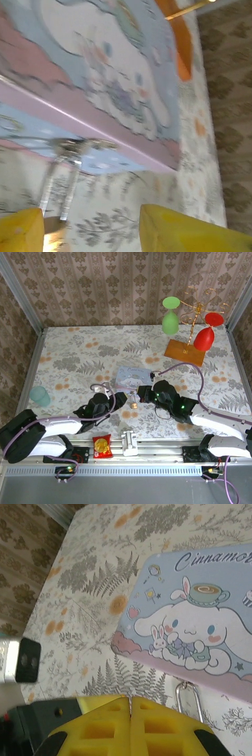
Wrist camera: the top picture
<question>my fingertips and the padlock @ x=54, y=241, less than 2in apart? Yes or no?</question>
<answer>No</answer>
